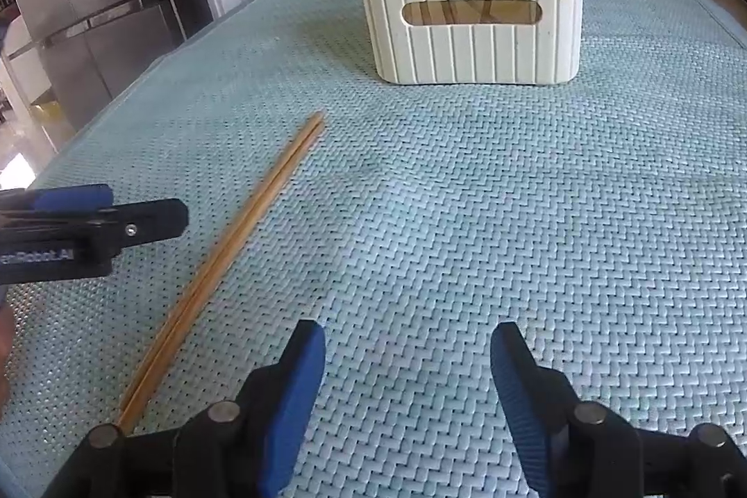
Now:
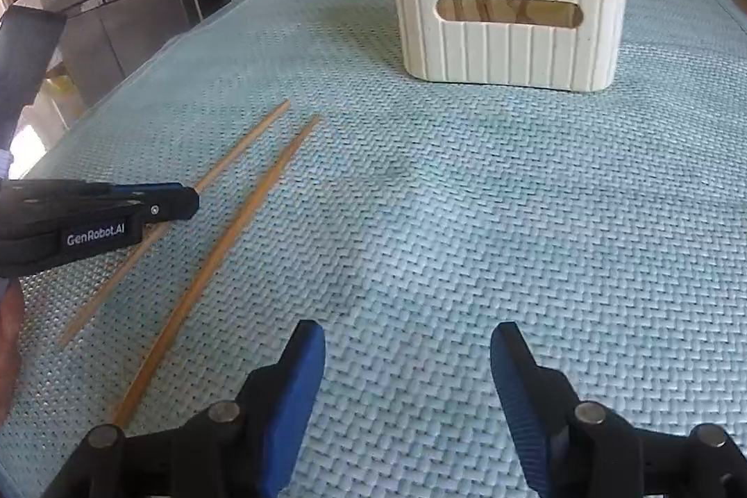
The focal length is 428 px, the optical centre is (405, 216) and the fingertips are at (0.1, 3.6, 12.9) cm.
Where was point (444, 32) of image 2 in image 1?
[411, 37]
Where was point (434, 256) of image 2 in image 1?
[405, 241]
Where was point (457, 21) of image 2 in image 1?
[423, 26]
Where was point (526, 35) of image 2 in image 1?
[489, 34]
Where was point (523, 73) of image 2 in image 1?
[489, 70]
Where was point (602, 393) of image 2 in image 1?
[570, 358]
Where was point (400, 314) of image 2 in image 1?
[373, 295]
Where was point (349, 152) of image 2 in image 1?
[325, 153]
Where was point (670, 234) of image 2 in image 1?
[634, 209]
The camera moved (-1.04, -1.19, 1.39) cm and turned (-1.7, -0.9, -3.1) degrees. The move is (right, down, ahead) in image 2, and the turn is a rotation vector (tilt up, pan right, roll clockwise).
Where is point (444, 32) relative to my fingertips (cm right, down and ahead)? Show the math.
Same point in image 1: (411, 37)
Lens distortion: too large to triangulate
Estimated depth ≈ 27.1 cm
Right of the camera ≈ 2.6 cm
Down from the camera ≈ -12.6 cm
Offset = (right, down, depth) - fingertips = (2.6, -12.6, 27.1) - (0.1, 3.6, 12.9) = (2.5, -16.2, 14.2) cm
Between the fingers? no
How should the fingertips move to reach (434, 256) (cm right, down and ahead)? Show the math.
Same point in image 1: (405, 241)
Lens distortion: small
Without the rotation = (405, 241) rotated by (1.7, 0.9, 3.1) degrees = (411, 228)
Shift in y = 228 - 256 = -28 px
Pixels from centre = 228 - 216 = 12 px
Depth = (focal length × move down - pixels from centre × move ahead) / shift = (428 × (-1.19) - 12 × 1.39) / (-28) = (-509.32 - 16.68) / (-28) = -526 / (-28) = 18.8 cm
Right of the camera = (x - centre x) × depth / focal length = (434 - 405) × 18.8 / 428 = 1.3 cm
Down from the camera = (y - centre y) × depth / focal length = (256 - 216) × 18.8 / 428 = 1.8 cm
Offset = (right, down, depth) - fingertips = (1.3, 1.8, 18.8) - (0.1, 3.6, 12.9) = (1.2, -1.8, 5.9) cm
Between the fingers? no
